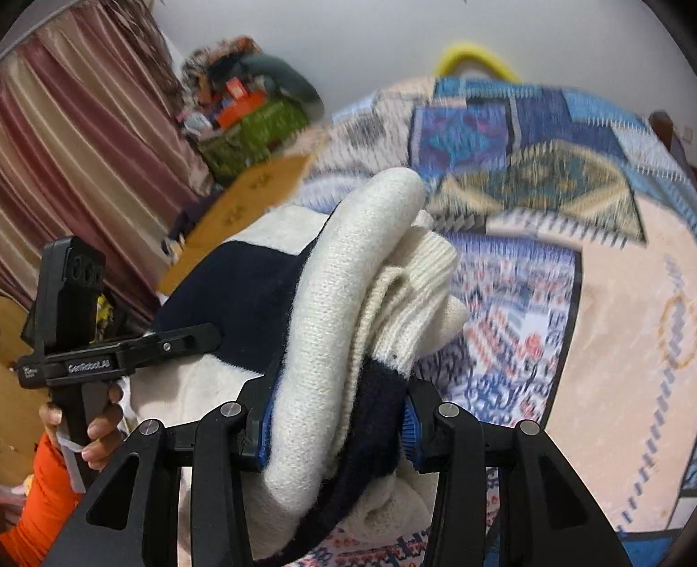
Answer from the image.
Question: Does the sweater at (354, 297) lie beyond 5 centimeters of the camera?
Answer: yep

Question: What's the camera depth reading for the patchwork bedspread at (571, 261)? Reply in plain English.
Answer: The patchwork bedspread at (571, 261) sits 14.7 centimeters from the camera.

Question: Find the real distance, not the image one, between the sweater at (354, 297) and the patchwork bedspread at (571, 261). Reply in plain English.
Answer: Straight-line distance, the sweater at (354, 297) to the patchwork bedspread at (571, 261): 16.7 centimeters.

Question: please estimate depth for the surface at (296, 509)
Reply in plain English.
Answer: In this image, the depth of the surface at (296, 509) is roughly 6.2 centimeters.

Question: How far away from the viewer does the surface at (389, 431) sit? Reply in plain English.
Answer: The distance from the camera to the surface at (389, 431) is 7.9 centimeters.

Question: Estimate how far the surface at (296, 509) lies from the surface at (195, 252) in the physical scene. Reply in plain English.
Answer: The real-world distance between the surface at (195, 252) and the surface at (296, 509) is approximately 70.4 centimeters.

